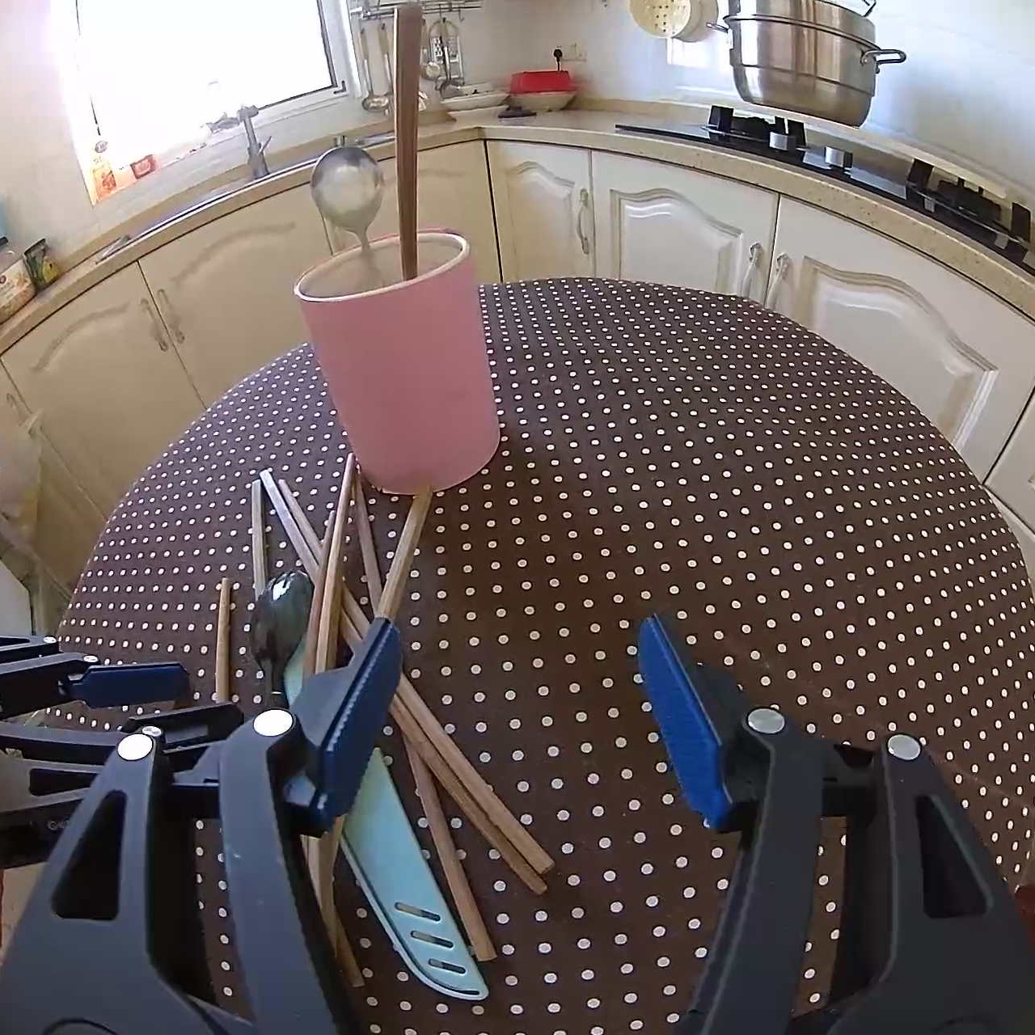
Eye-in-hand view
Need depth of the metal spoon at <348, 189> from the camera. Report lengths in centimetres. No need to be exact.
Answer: I'd estimate 20 centimetres.
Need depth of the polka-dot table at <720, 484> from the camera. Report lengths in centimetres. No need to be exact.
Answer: I'd estimate 23 centimetres.
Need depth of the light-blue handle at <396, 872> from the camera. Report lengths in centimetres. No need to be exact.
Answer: I'd estimate 12 centimetres.
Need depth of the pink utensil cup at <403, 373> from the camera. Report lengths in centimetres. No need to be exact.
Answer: I'd estimate 20 centimetres.
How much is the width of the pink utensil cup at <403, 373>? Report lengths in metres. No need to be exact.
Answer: I'd say 0.07 metres.
